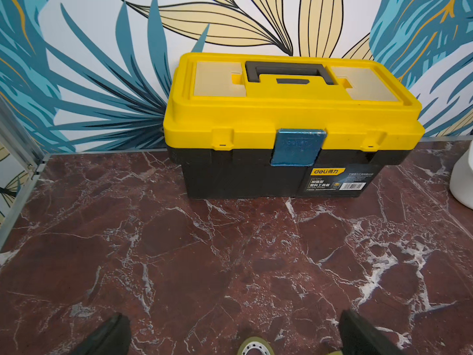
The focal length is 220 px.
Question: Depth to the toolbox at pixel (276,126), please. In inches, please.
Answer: 11.2 inches

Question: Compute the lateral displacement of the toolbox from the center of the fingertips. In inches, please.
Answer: 2.2 inches right

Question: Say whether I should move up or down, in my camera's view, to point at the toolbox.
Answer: up

